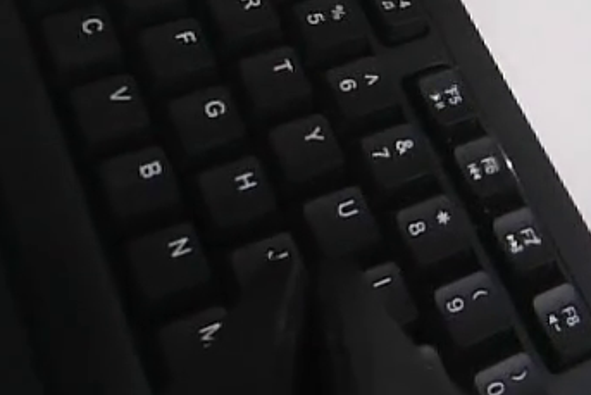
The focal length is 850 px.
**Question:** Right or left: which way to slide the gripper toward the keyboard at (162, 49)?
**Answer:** Pretty sure it's left.

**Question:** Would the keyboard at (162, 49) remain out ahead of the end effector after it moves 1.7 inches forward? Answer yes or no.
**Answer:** Yes.

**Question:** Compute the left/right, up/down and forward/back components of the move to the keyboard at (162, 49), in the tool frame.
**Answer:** It's 1.3 inches left, 0.8 inches up and 3.6 inches forward in the gripper's frame.

